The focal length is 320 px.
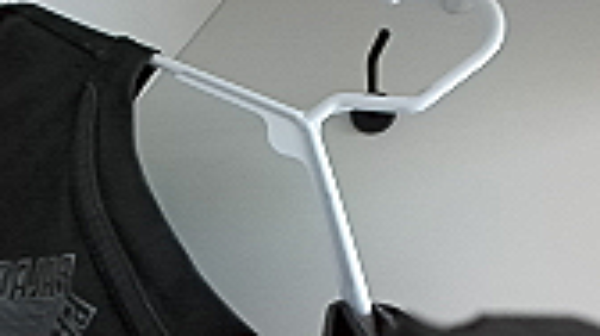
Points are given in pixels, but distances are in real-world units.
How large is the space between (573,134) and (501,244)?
0.106 meters

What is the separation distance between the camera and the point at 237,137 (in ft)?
1.009

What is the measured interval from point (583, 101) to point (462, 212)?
0.132m

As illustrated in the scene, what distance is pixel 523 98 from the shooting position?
265mm

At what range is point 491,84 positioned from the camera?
0.273 metres

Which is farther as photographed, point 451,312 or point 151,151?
point 151,151

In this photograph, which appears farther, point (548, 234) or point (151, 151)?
point (151, 151)

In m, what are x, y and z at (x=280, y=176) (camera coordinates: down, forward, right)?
(0.000, 0.288, -0.014)

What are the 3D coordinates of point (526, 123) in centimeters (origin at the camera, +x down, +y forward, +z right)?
(-4.3, 25.9, 18.7)

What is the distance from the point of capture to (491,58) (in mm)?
280

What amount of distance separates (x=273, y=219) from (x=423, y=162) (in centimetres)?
13.5

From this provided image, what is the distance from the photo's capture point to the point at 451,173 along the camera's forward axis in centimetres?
26.0

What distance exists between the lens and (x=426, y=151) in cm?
26.9

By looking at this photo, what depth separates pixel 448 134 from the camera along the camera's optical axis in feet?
0.884

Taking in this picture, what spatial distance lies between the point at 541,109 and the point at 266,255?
25.6cm

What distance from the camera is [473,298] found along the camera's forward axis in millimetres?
233
